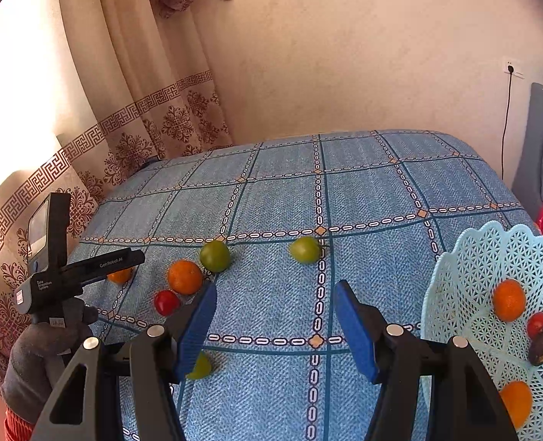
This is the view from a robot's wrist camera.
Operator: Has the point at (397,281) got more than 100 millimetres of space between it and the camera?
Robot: Yes
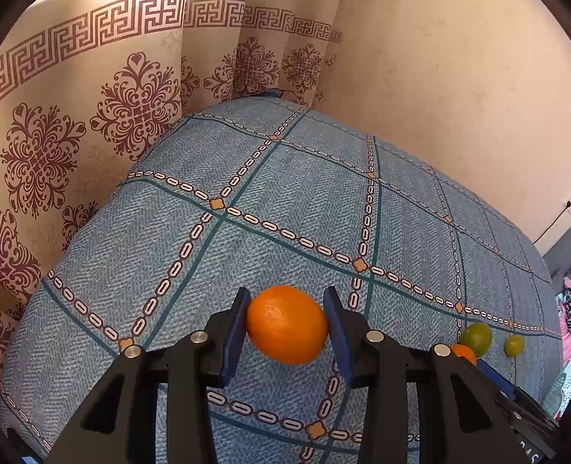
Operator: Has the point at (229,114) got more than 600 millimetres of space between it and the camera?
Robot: No
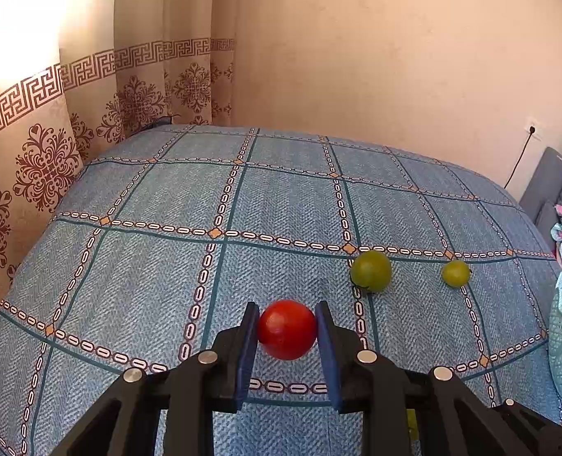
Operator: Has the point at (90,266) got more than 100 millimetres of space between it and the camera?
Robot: Yes
